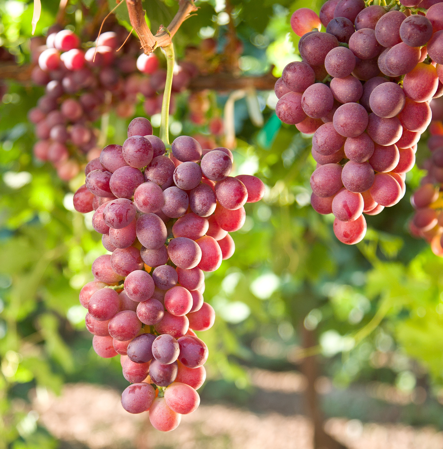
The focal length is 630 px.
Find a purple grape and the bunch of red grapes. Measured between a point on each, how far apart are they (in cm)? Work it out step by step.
Purple grape: at (151, 231), depth ≈ 41.6 cm
Bunch of red grapes: at (159, 260), depth ≈ 42.8 cm
Gap across the image ≈ 2.1 cm
Depth gap = 42.8 − 41.6 = 1.2 cm
Distance = √(gap across the image² + depth gap²) = √(2.1² + 1.2²) = 2.4 cm
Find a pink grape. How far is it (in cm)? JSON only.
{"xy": [350, 230], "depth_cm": 44.9}
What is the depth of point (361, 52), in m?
0.429
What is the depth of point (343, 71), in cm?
42.1
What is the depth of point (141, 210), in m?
0.423
